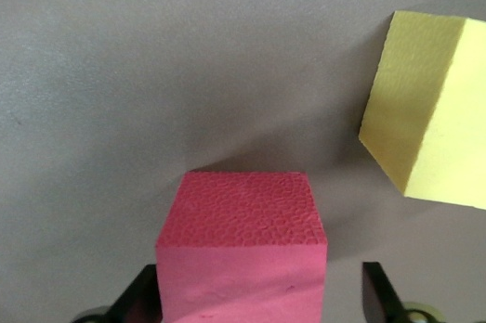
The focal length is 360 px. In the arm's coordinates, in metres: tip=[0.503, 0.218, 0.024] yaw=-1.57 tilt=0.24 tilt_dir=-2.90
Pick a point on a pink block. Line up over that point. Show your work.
Pink block: pixel (241, 248)
Where the gripper would land: (263, 271)
Error right in the image ≈ -0.007 m
Error up in the image ≈ 0.033 m
Image right, in the arm's axes = (cos(yaw), sin(yaw)) = (cos(-1.57), sin(-1.57)) = (0.001, -1.000)
Image up, in the arm's axes = (-sin(yaw), cos(yaw)) = (1.000, 0.001)
Move = error right * image right + error up * image up = -0.007 * (0.001, -1.000) + 0.033 * (1.000, 0.001) = (0.033, 0.007) m
Target = tip + move = (0.503, 0.218) + (0.033, 0.007) = (0.536, 0.225) m
Distance to move = sqrt(0.033^2 + 0.007^2) = 0.034 m
Lined up before the move (within 0.02 m)? 0.034 >= 0.02, so no
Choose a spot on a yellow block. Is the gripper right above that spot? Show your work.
Yellow block: pixel (472, 122)
Where the gripper would land: (263, 271)
Error right in the image ≈ 0.069 m
Error up in the image ≈ 0.077 m
Image right, in the arm's axes = (cos(yaw), sin(yaw)) = (cos(-1.57), sin(-1.57)) = (0.001, -1.000)
Image up, in the arm's axes = (-sin(yaw), cos(yaw)) = (1.000, 0.001)
Move = error right * image right + error up * image up = 0.069 * (0.001, -1.000) + 0.077 * (1.000, 0.001) = (0.077, -0.069) m
Target = tip + move = (0.503, 0.218) + (0.077, -0.069) = (0.580, 0.149) m
Distance to move = sqrt(0.077^2 + (-0.069)^2) = 0.103 m
Lined up (within 0.02 m)? 0.103 >= 0.02, so no
